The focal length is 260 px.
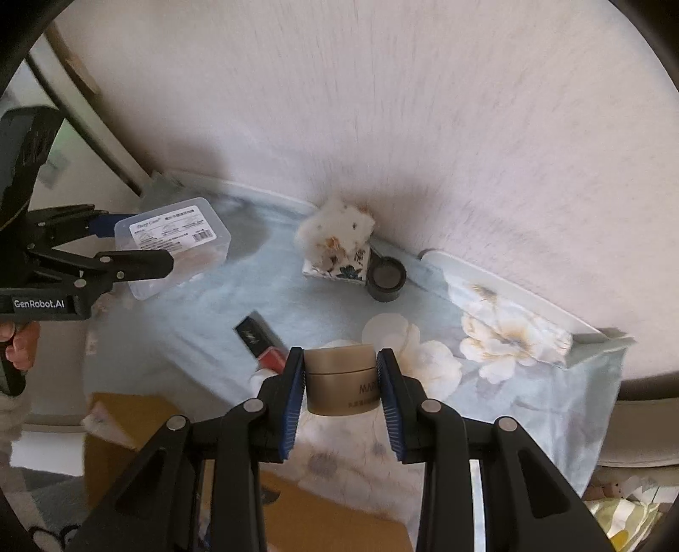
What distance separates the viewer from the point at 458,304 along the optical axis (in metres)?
0.24

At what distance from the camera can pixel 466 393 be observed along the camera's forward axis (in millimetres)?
210

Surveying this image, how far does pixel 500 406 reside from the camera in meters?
0.20

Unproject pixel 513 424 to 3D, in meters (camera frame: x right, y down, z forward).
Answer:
(0.053, 0.042, 0.058)

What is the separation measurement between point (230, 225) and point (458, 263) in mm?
259

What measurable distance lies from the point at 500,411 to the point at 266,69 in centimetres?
33.7

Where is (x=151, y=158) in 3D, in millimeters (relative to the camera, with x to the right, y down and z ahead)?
(-276, -189, 274)

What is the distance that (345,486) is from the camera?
0.627ft

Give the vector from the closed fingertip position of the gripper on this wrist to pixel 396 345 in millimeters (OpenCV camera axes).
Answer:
(51, 18, 104)

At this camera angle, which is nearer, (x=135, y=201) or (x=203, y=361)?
(x=203, y=361)

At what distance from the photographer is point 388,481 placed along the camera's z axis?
189 mm

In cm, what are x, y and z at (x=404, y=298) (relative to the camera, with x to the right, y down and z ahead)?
(6.3, 1.1, 24.7)

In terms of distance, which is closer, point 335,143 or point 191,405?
point 335,143

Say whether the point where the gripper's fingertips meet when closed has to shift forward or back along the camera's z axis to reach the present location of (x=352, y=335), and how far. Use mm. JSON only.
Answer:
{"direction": "forward", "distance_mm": 111}

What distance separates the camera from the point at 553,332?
0.679 feet

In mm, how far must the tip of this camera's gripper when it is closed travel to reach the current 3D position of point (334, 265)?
123

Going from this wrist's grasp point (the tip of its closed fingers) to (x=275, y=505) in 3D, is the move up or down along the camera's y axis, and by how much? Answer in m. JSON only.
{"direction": "down", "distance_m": 0.137}

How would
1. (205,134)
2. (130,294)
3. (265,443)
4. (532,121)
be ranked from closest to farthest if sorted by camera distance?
(265,443), (532,121), (205,134), (130,294)

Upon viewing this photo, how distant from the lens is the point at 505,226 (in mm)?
163

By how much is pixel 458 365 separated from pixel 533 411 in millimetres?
107

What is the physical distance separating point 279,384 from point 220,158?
0.806 ft

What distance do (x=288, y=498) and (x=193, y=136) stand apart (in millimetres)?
355

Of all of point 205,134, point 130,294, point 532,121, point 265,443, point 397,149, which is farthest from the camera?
point 130,294

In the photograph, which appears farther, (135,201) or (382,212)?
(135,201)

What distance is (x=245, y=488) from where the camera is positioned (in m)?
0.04

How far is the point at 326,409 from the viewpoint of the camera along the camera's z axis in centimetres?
9.4

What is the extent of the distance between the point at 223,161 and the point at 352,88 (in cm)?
17.6
